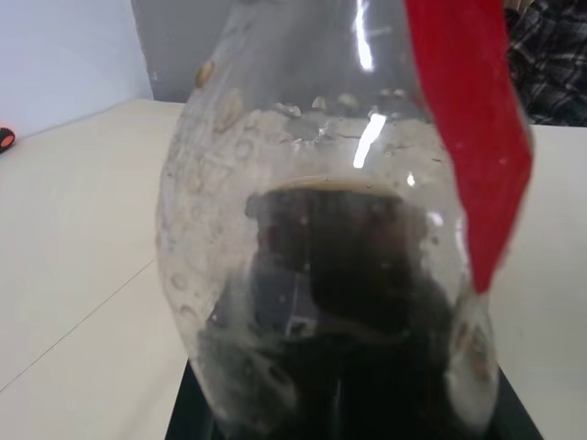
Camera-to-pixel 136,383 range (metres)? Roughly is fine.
0.19

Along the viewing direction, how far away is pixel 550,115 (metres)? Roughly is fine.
0.73

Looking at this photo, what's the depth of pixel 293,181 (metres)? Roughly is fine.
0.20

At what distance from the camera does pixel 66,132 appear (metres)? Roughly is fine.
0.58

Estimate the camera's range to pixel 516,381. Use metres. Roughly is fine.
0.18

